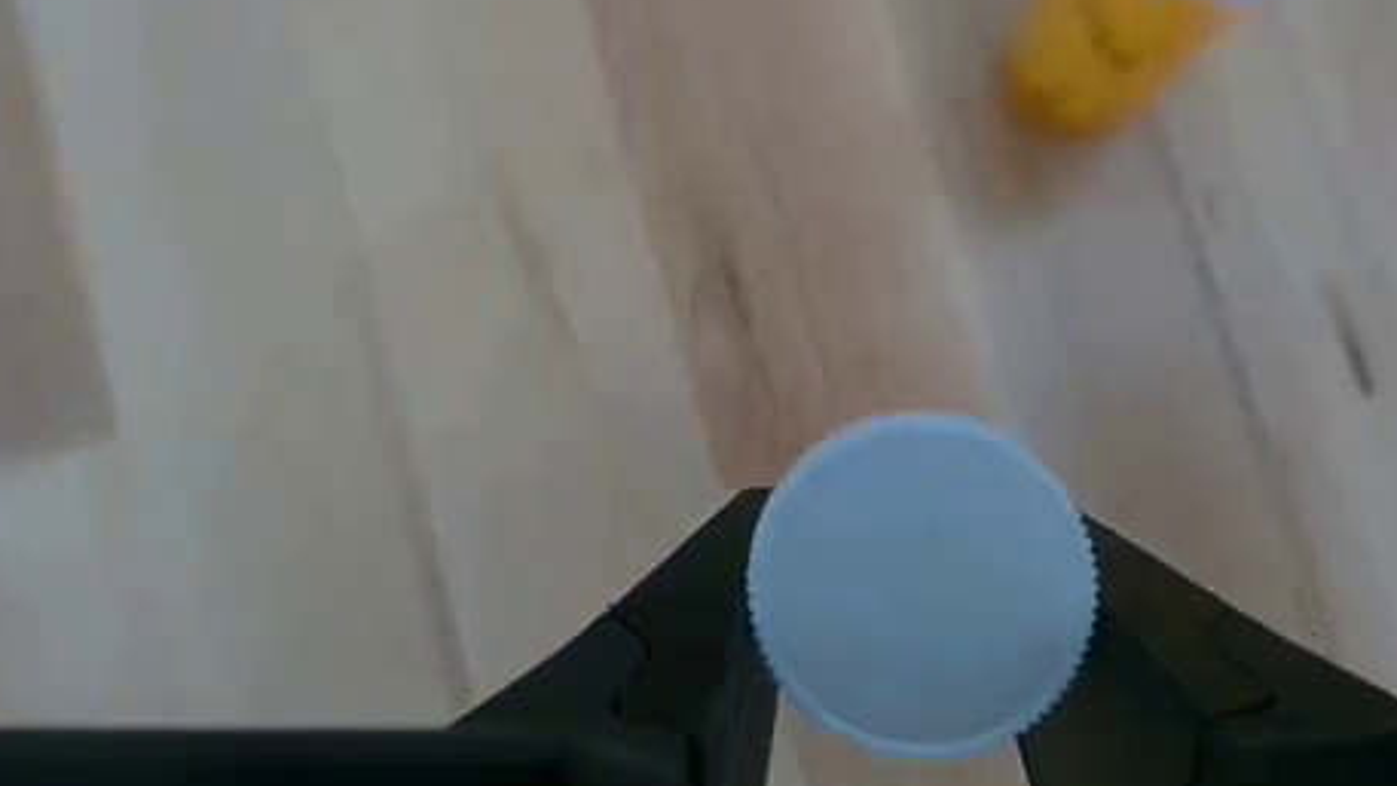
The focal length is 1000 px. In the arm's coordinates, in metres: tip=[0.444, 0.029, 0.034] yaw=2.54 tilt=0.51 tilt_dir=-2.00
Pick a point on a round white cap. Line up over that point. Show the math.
Round white cap: at (918, 567)
Where the gripper would land: (881, 527)
Offset right in the image ≈ 0.003 m
Offset up in the image ≈ -0.002 m
Image right, in the arm's axes = (cos(yaw), sin(yaw)) = (cos(2.54), sin(2.54)) = (-0.824, 0.566)
Image up, in the arm's axes = (-sin(yaw), cos(yaw)) = (-0.566, -0.824)
Move = offset right × image right + offset up × image up = 0.003 × (-0.824, 0.566) + (-0.002) × (-0.566, -0.824) = (-0.001, 0.003) m
Target = tip + move = (0.444, 0.029) + (-0.001, 0.003) = (0.443, 0.032) m
Distance to move = √((-0.001)² + 0.003²) = 0.003 m
Already lined up (within 0.02 m)? 0.003 < 0.02, so yes
